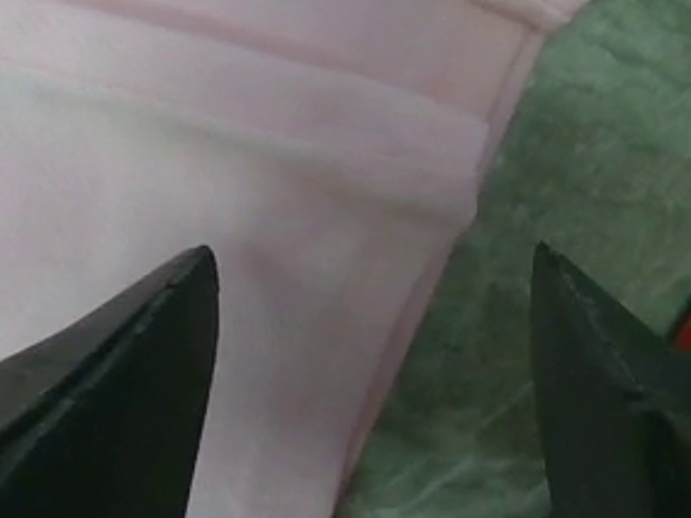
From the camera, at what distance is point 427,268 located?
19.0 cm

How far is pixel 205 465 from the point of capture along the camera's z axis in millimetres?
191

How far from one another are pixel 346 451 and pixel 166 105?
3.20 inches

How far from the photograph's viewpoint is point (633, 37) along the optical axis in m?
0.18

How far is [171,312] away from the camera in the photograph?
4.82 inches

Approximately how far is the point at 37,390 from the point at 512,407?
13.5 cm

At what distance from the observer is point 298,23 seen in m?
0.16

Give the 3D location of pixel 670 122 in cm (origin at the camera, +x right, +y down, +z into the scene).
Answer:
(6.8, -2.8, 19.4)

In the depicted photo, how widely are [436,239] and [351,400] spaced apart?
0.121 ft

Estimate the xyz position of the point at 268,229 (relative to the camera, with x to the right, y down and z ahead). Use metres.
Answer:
(-0.014, -0.006, 0.176)

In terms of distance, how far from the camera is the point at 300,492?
200 millimetres

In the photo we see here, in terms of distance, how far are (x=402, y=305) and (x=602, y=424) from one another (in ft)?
0.33

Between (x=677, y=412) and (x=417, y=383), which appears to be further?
(x=417, y=383)

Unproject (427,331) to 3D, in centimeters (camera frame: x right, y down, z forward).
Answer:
(1.7, 1.4, 19.5)

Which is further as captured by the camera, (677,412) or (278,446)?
(278,446)

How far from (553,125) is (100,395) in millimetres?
118

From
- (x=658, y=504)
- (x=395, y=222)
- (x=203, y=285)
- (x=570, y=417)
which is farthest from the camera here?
(x=395, y=222)

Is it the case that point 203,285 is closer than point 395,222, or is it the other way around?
point 203,285

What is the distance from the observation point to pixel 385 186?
0.18 metres

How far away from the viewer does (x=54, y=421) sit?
86 millimetres

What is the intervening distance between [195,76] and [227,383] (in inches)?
2.33

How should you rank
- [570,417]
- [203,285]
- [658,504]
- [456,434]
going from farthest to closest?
[456,434]
[203,285]
[570,417]
[658,504]

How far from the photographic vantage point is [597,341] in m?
0.10
